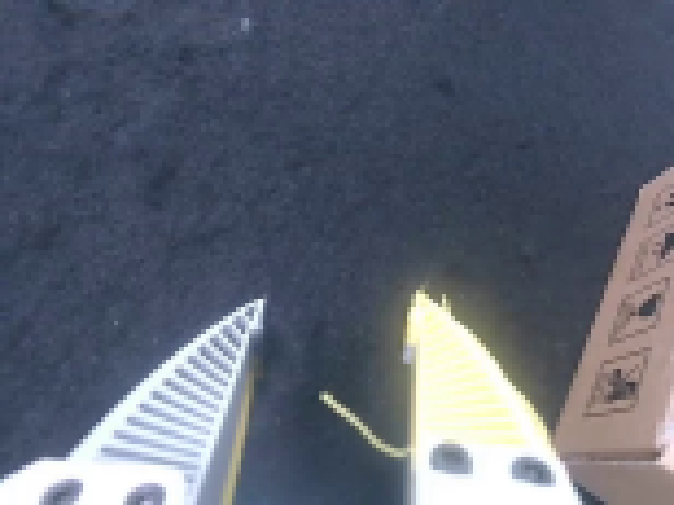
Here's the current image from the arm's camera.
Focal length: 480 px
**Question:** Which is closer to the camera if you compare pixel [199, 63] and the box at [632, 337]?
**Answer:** The box at [632, 337].

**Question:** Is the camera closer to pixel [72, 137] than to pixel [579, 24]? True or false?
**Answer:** True.

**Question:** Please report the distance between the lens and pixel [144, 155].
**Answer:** 7.7 inches.

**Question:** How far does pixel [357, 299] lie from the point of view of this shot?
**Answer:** 7.2 inches.

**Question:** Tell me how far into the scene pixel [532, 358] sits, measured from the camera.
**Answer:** 7.3 inches.

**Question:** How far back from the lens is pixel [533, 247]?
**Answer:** 8.2 inches.

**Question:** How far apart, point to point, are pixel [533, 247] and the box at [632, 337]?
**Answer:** 2.1 inches.

